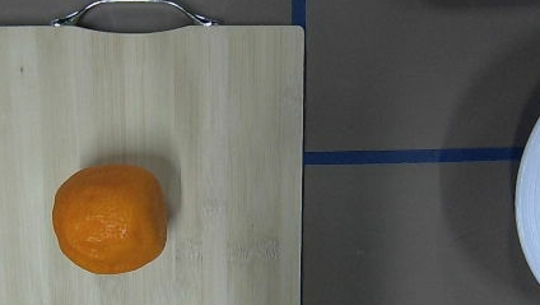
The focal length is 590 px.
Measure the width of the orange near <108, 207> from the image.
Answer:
2.8 in.
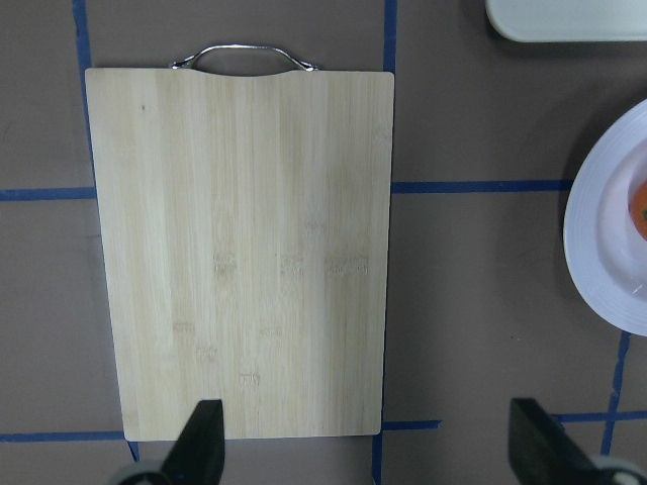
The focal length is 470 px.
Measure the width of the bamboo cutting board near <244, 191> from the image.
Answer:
9.4 in.
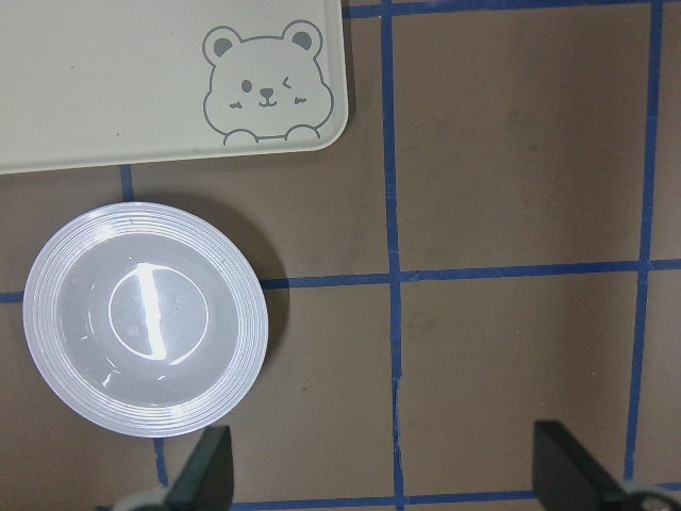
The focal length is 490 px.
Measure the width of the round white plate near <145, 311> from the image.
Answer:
8.8 in.
